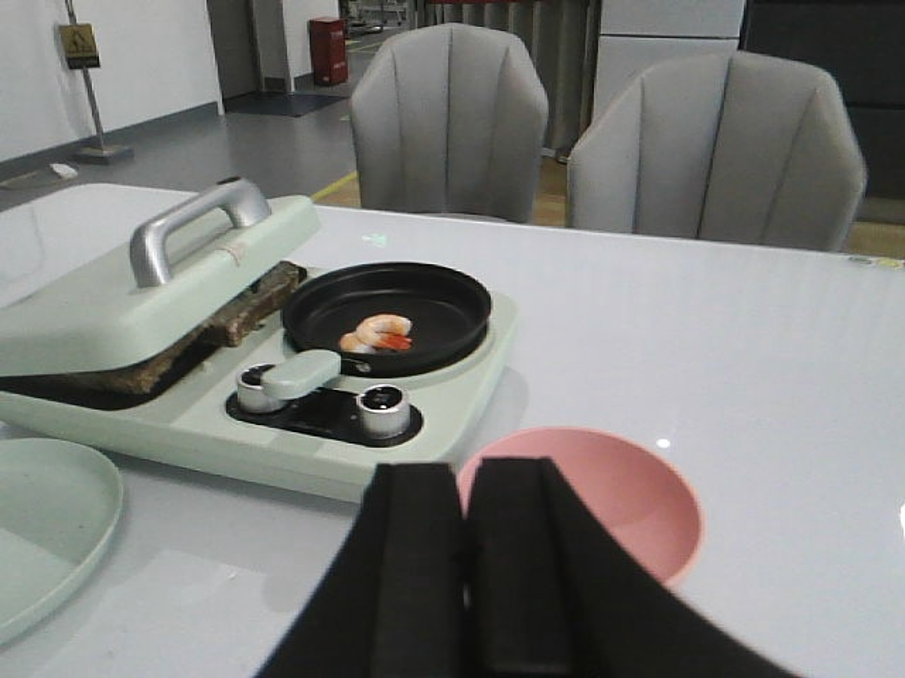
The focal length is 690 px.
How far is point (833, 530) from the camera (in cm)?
43.8
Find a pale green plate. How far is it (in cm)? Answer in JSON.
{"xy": [61, 488], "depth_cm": 46.6}
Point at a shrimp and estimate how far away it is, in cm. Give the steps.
Position in the image: (385, 331)
Endpoints: (355, 331), (409, 331)
Size in pixels = 409 - 355 = 54 px
Physical size: about 4.0 cm
Depth = focal length * physical size / size in pixels = 690 * 4.0 / 54 = 51.1 cm
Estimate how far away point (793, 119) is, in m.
1.176
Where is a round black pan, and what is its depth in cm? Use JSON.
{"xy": [444, 302], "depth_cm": 59.3}
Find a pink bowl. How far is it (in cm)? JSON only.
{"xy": [639, 497], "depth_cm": 40.1}
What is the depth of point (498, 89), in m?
1.722
